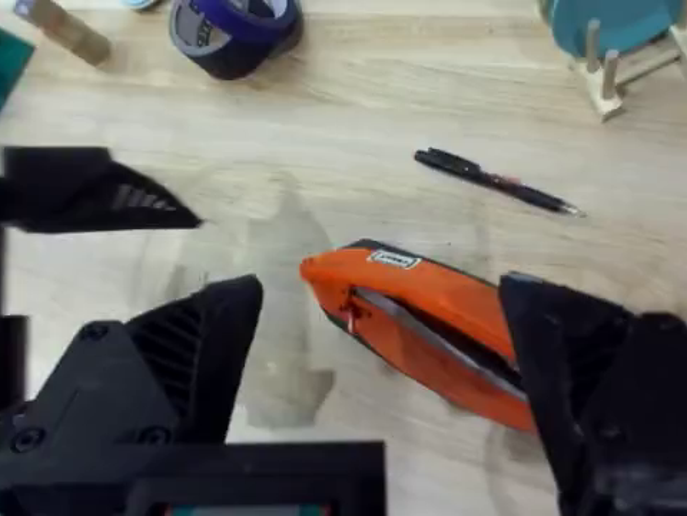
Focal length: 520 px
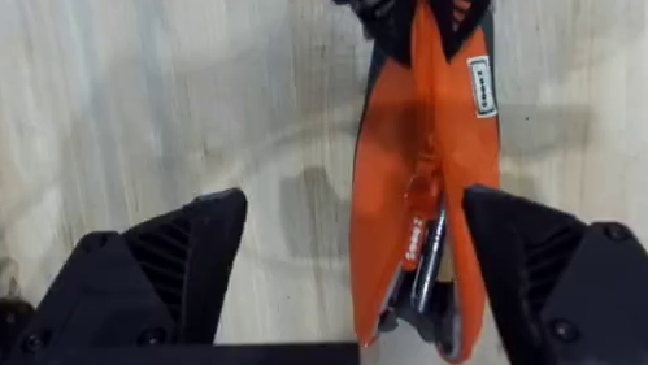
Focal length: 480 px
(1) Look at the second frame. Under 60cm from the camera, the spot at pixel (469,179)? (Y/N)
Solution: Y
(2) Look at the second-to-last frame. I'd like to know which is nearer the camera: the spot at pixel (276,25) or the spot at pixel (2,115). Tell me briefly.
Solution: The spot at pixel (276,25) is closest.
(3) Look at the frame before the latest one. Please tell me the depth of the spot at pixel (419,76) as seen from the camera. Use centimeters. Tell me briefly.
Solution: Estimated at 45.9cm.
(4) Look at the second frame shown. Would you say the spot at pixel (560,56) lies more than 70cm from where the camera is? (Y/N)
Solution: N
